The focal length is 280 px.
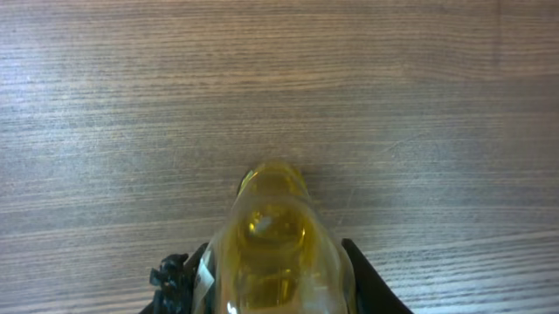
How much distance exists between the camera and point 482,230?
211 millimetres

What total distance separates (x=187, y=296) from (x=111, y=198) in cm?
14.0

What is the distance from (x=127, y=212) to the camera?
7.26 inches

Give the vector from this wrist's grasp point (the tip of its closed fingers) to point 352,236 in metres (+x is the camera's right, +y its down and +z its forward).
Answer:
(0.052, 0.023, 0.105)

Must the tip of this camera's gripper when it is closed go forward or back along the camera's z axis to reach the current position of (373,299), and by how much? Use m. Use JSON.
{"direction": "back", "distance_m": 0.029}

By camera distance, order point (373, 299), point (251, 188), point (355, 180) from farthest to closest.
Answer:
point (355, 180), point (251, 188), point (373, 299)

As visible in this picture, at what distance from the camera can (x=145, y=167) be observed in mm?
185

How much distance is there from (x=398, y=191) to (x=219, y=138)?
0.132m

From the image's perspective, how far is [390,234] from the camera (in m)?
0.204

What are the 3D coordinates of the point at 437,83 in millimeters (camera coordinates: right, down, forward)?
(113, -54, 203)

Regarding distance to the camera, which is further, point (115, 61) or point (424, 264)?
point (424, 264)

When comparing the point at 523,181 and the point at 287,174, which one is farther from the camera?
the point at 523,181

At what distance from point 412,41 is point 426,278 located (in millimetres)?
173

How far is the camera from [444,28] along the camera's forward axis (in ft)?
0.665

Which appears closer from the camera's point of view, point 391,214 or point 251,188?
point 251,188

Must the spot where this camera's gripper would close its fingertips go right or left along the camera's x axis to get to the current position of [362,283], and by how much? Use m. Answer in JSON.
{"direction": "right", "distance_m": 0.022}

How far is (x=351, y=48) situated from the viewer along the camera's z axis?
7.73 inches

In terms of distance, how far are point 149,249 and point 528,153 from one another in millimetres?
283

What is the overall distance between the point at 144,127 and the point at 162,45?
0.055m

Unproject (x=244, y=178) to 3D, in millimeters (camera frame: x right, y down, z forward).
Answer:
(-23, 14, 191)

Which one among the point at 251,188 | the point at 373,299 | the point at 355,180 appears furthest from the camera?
the point at 355,180

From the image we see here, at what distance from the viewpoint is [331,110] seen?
19.6 cm

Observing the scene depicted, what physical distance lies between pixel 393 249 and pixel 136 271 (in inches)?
7.01

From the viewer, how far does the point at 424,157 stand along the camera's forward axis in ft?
0.669

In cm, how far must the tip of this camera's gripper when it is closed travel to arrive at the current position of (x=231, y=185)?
10.2

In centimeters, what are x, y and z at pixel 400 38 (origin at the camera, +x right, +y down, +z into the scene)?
(8.5, -8.4, 20.0)

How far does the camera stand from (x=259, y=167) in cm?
19.2
